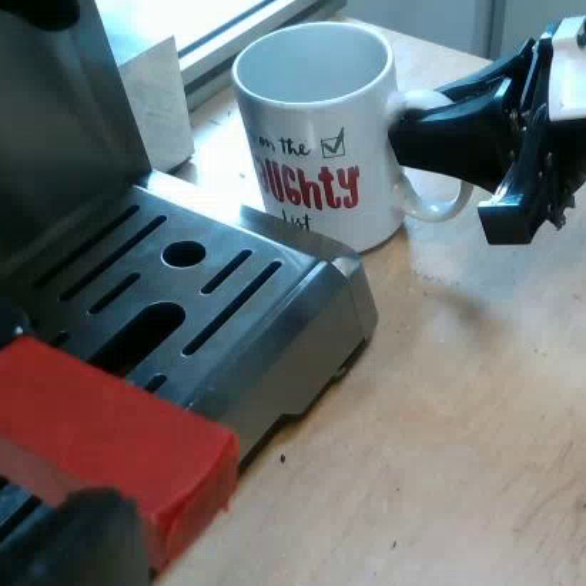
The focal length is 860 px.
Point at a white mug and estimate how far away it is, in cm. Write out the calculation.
Location: (283, 77)
Edge pixels: (324, 23), (379, 242)
Size in the image = sqrt((379 - 324)^2 + (242 - 23)^2) = 226 px
Physical size ≈ 11.8 cm
Depth = focal length * physical size / size in the image = 860 * 11.8 / 226 = 44.9 cm
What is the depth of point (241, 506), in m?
0.362
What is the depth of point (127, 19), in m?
0.490
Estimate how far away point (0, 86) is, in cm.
34.2
